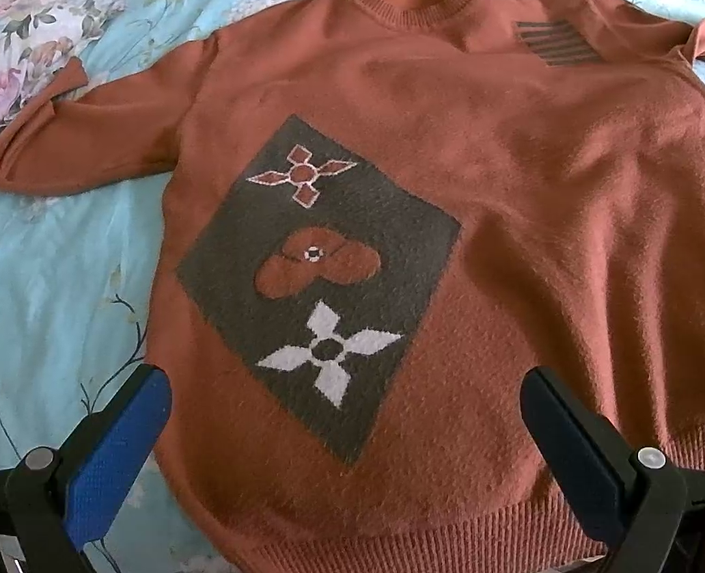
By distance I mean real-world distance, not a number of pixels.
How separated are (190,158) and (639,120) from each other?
369 mm

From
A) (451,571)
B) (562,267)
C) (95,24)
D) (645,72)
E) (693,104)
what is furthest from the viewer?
(95,24)

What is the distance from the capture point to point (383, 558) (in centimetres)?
18.2

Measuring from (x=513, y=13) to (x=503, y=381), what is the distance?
1.324 feet

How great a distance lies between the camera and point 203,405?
21.0 centimetres

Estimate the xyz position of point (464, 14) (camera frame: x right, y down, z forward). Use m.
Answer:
(0.122, -0.288, 0.373)

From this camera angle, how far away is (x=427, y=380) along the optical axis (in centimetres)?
20.8

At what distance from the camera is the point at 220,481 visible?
0.193 meters

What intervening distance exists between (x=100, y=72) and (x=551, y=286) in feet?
1.743

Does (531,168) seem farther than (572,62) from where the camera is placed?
No

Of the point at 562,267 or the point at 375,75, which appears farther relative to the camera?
the point at 375,75

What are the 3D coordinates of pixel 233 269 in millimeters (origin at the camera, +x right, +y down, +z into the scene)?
(-72, -10, 250)

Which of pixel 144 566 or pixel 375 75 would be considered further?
pixel 375 75

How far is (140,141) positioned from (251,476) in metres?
0.295

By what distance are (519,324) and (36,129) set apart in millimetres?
505

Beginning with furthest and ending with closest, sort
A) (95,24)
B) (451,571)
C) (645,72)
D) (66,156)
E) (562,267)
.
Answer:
1. (95,24)
2. (66,156)
3. (645,72)
4. (562,267)
5. (451,571)

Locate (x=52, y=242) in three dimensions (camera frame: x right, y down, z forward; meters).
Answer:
(-0.246, -0.030, 0.283)

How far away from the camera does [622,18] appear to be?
347mm

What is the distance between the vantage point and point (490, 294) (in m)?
0.231

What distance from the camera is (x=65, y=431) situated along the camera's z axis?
20.3 cm

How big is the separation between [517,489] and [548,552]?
1.79 inches

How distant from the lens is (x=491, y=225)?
0.827 ft

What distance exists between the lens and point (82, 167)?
0.321m
